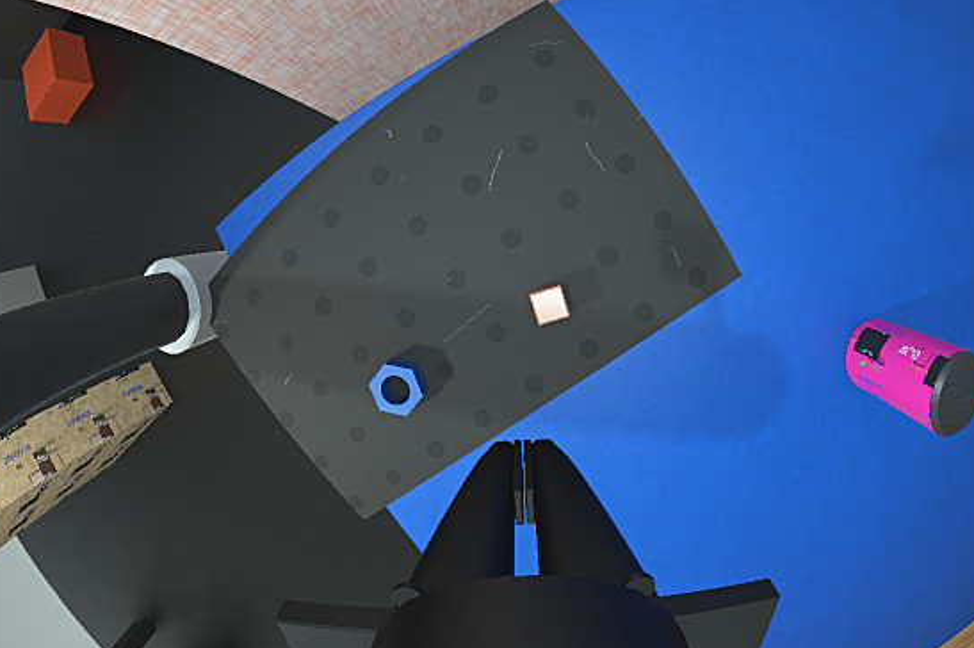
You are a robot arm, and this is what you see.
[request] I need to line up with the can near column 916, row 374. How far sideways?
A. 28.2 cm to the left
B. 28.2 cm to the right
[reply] B.
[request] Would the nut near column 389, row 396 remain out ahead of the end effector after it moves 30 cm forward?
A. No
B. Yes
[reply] A.
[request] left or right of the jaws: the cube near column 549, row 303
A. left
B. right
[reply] B.
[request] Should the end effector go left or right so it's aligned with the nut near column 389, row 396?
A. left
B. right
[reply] A.
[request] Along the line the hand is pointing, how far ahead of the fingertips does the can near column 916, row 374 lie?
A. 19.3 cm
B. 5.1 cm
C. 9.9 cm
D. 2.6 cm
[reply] C.
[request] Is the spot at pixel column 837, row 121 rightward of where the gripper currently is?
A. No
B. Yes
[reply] B.
